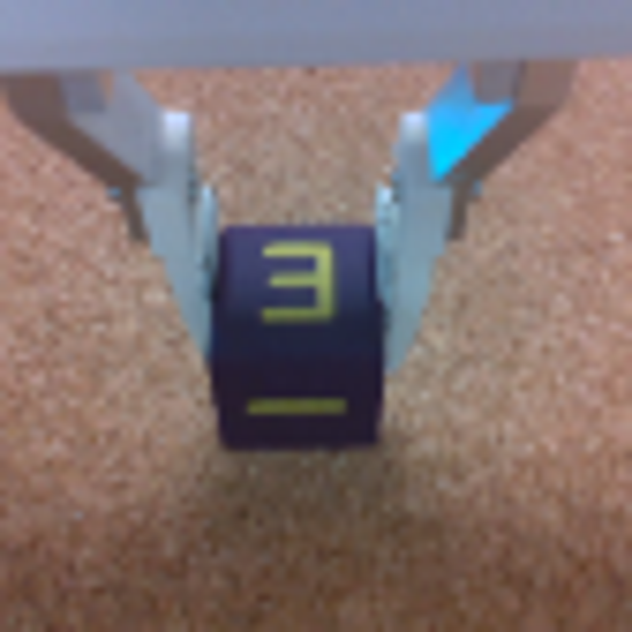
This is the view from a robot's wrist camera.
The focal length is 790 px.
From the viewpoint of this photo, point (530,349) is 23.3 cm away.
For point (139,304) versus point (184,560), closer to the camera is point (184,560).
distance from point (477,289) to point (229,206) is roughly 8.9 cm
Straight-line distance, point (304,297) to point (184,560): 7.0 cm.
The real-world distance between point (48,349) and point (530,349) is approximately 13.9 cm.
